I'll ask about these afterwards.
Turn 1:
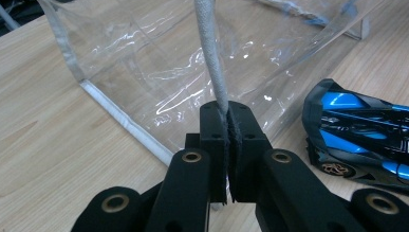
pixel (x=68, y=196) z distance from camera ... 18 cm.
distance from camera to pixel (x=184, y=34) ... 29 cm.
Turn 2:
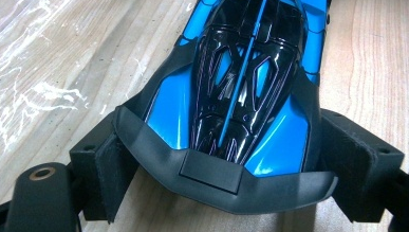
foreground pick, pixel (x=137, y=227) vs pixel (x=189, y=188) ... Pixel (x=189, y=188).
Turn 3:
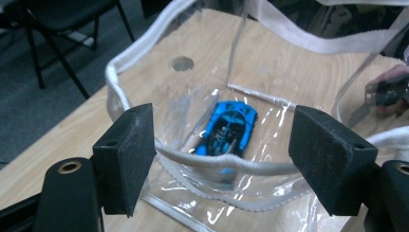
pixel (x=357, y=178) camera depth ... 7 cm.
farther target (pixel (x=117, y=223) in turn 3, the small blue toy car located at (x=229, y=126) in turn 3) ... The small blue toy car located at (x=229, y=126) in turn 3.
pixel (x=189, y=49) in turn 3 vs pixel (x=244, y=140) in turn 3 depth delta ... 16 cm.
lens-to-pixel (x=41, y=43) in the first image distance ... 31 cm.
